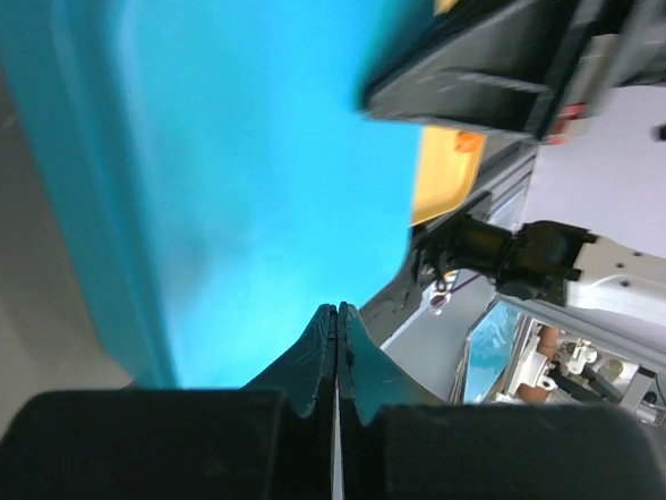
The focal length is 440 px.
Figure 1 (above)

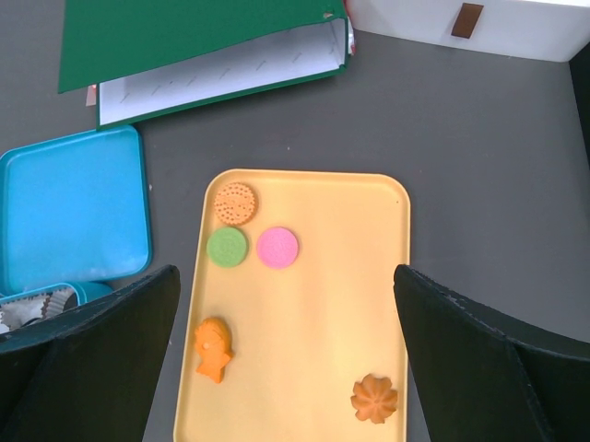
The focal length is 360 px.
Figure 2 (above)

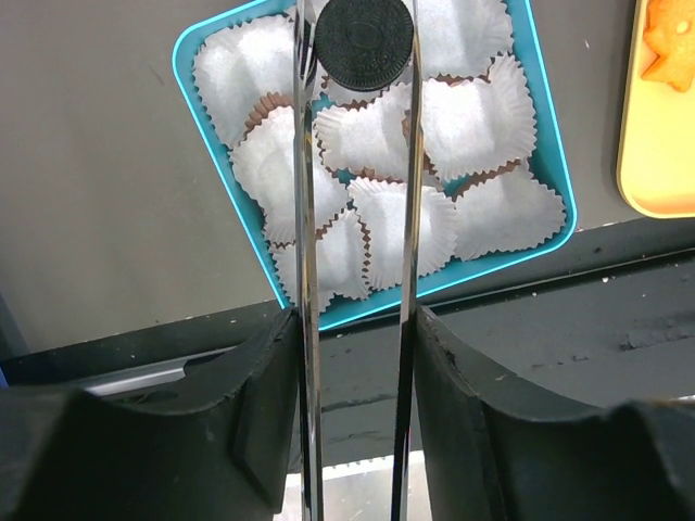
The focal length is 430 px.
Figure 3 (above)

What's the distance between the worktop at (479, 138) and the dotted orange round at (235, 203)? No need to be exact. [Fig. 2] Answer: Around 28 cm.
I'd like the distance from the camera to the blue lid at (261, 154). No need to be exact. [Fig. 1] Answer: Roughly 16 cm from the viewpoint.
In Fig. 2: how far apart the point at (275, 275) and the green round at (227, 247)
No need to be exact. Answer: My estimate is 6 cm.
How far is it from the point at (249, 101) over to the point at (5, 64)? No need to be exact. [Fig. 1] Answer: I'd say 8 cm.
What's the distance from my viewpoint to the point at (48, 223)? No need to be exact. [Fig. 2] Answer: Around 43 cm.
